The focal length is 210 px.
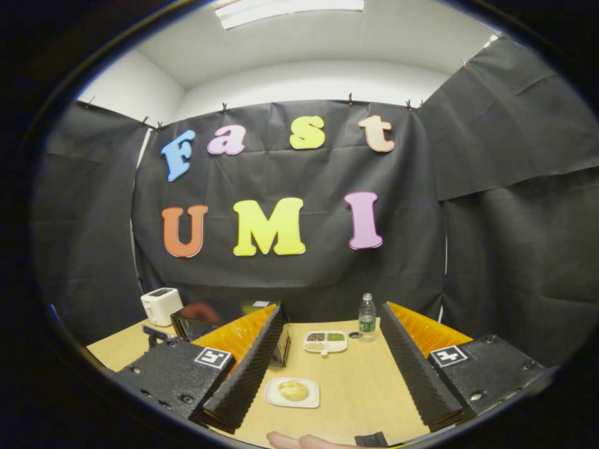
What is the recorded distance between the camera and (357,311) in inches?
33.75

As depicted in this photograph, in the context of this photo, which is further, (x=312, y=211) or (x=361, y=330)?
(x=312, y=211)

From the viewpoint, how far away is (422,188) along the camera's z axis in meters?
0.903

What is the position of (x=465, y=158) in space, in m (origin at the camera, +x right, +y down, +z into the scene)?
(0.736, -0.358, 0.627)

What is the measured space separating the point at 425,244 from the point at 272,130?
44.40 inches

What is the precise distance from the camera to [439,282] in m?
0.801

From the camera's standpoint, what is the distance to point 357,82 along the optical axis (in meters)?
1.162

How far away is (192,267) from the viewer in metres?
0.947

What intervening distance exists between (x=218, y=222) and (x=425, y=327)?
103.7cm

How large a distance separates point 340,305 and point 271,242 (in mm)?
477

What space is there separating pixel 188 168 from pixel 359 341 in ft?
4.327

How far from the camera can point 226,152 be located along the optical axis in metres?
1.057

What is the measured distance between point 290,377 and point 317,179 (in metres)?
0.983

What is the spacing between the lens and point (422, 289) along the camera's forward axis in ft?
2.656

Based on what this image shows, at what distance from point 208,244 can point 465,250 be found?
1254 mm

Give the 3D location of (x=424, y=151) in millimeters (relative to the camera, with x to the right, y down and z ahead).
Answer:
(712, -499, 929)

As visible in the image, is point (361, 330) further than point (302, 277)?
No

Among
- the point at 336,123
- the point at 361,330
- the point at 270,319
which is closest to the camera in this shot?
the point at 270,319

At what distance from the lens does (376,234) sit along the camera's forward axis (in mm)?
899

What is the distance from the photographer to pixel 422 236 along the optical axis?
2.827 feet

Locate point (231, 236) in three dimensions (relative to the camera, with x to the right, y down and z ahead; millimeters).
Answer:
(-350, 68, 979)

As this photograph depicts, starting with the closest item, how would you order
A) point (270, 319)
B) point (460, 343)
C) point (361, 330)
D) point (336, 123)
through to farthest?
point (460, 343)
point (270, 319)
point (361, 330)
point (336, 123)

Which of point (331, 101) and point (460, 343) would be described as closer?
point (460, 343)
